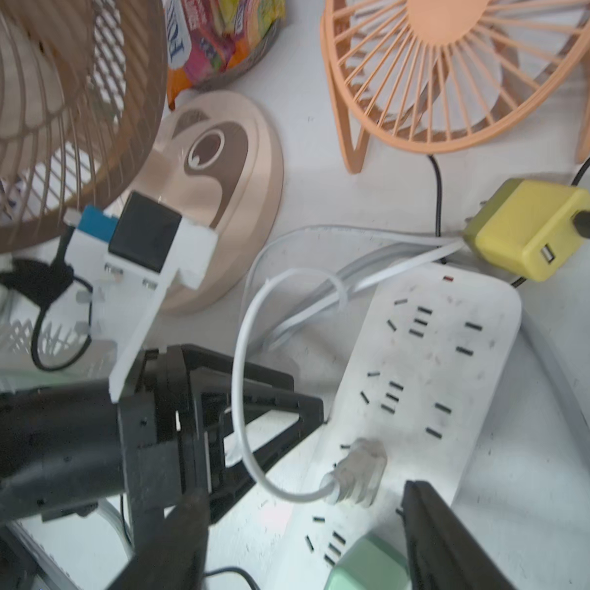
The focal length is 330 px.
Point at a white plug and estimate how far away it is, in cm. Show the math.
Position in the image: (353, 478)
Edge pixels: (335, 466), (380, 480)
Apparent size = √((380 - 335)² + (480 - 466)²) = 47 px
Physical size ≈ 2.6 cm
Distance = focal length × physical size / apparent size = 330 × 2.6 / 47 = 18.3 cm
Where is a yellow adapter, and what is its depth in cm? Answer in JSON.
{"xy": [520, 232], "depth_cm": 16.2}
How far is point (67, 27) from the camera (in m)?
0.19
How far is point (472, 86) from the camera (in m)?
0.16
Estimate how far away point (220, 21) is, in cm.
30.4
